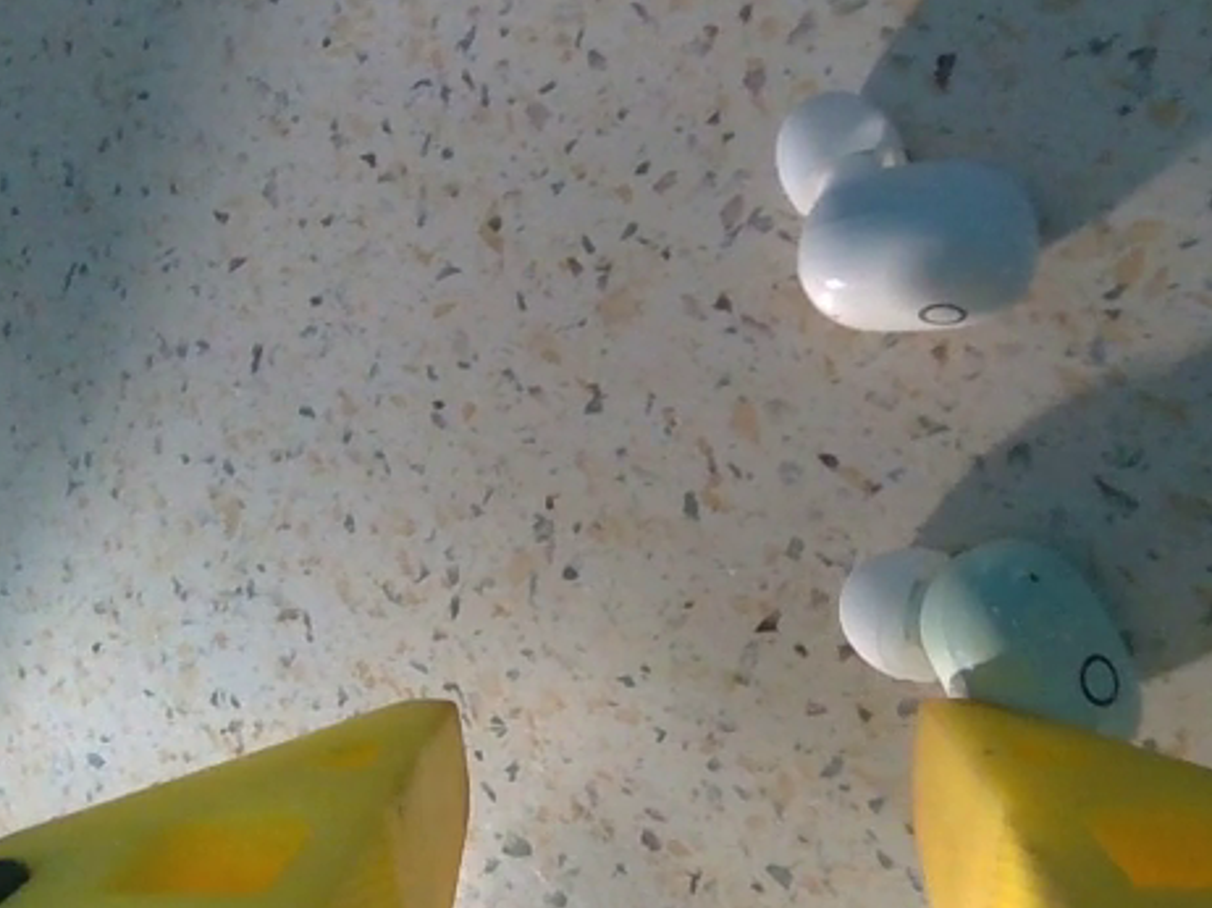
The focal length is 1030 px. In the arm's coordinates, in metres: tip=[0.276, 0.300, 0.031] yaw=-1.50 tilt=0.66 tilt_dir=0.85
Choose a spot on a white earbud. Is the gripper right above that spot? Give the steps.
White earbud: pixel (924, 245)
Where the gripper would land: (782, 690)
Error right in the picture ≈ 0.020 m
Error up in the picture ≈ 0.046 m
Picture right, in the arm's axes = (cos(yaw), sin(yaw)) = (cos(-1.50), sin(-1.50)) = (0.071, -0.997)
Picture up, in the arm's axes = (-sin(yaw), cos(yaw)) = (0.997, 0.071)
Move = error right × picture right + error up × picture up = 0.020 × (0.071, -0.997) + 0.046 × (0.997, 0.071) = (0.047, -0.017) m
Goal = tip + move = (0.276, 0.300) + (0.047, -0.017) = (0.323, 0.283) m
Length of the move = √(0.047² + (-0.017)²) = 0.050 m
Lined up (within 0.02 m)? 0.050 ≥ 0.02, so no
